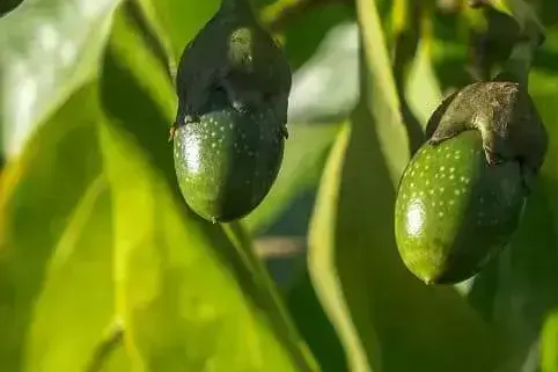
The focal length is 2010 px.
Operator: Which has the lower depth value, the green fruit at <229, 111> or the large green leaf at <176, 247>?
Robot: green fruit
